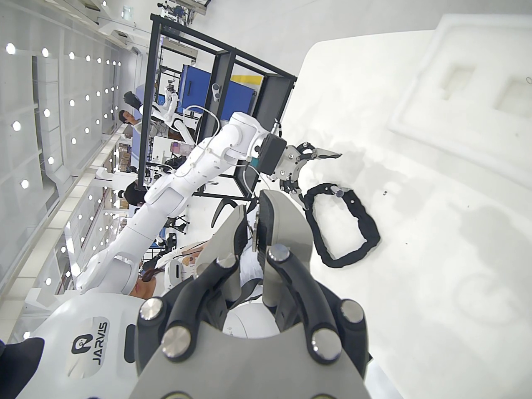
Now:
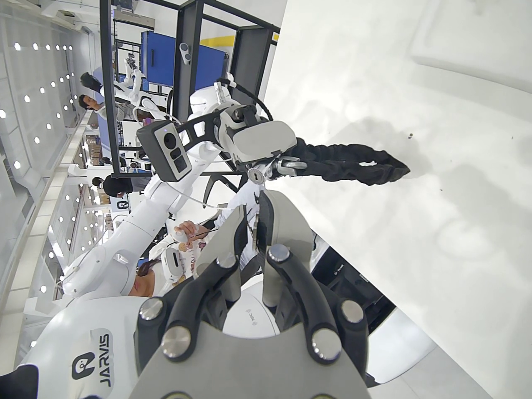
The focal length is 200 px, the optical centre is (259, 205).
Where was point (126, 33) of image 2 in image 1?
[170, 60]
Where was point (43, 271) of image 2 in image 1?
[52, 263]
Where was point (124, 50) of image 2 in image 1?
[166, 74]
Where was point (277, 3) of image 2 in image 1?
[305, 52]
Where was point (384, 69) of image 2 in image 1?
[369, 134]
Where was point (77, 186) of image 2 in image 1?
[102, 188]
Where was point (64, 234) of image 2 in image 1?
[80, 231]
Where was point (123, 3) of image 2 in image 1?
[171, 33]
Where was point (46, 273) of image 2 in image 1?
[54, 266]
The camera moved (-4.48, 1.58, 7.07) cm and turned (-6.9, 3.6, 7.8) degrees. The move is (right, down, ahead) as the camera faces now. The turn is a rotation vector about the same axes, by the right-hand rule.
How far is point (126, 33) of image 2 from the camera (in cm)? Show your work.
Match in image 1: (170, 60)
Lens distortion: too large to triangulate
Depth ~ 452.4 cm
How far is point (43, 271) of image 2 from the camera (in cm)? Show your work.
Match in image 1: (52, 263)
Lens distortion: too large to triangulate
Depth ~ 414.0 cm
